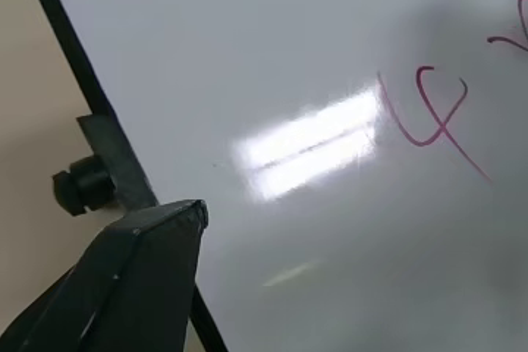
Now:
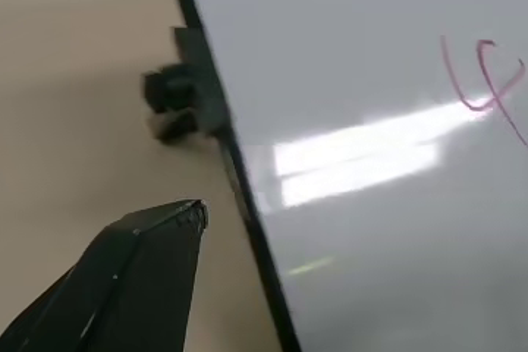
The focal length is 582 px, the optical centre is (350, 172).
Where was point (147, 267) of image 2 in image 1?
on the gripper
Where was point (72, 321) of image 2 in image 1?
on the gripper
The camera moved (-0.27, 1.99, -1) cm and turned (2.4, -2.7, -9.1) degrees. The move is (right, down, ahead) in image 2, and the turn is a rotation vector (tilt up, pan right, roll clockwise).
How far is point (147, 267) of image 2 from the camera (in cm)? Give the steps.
Match in image 1: it moves with the camera, so can't triangulate
Depth by eye ≈ 7.6 cm
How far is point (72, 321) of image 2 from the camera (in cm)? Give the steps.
Match in image 1: it moves with the camera, so can't triangulate
Depth by eye ≈ 6.3 cm
